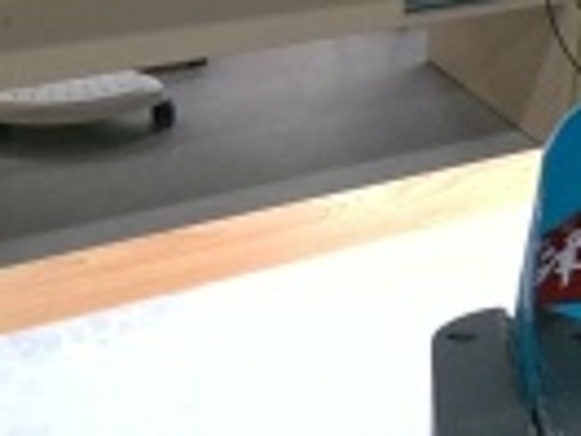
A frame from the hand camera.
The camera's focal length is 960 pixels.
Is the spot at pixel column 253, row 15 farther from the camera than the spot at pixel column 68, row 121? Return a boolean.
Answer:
False
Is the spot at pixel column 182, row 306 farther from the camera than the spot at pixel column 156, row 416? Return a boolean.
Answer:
True
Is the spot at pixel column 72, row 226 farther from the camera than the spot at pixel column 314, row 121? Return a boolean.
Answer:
False
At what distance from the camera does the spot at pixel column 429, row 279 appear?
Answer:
Roughly 0.52 metres
